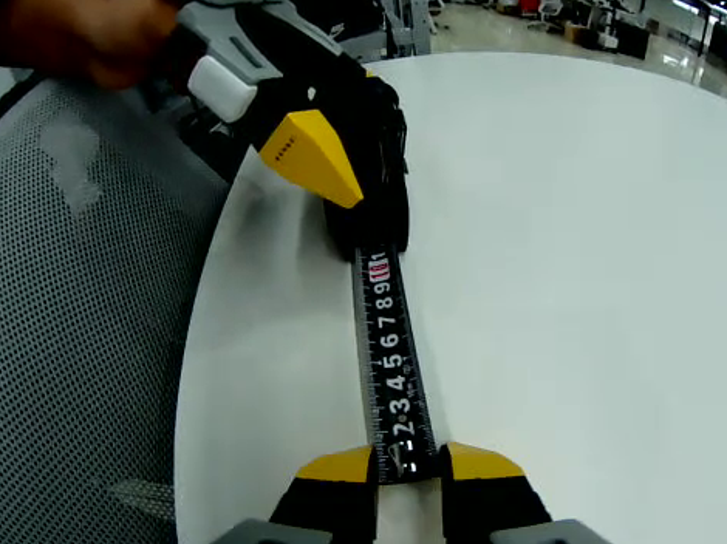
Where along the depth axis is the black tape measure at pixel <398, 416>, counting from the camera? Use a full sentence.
The distance between the lens and the black tape measure at pixel <398, 416> is 0.117 meters.

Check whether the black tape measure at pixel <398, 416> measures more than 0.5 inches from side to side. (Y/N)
Y

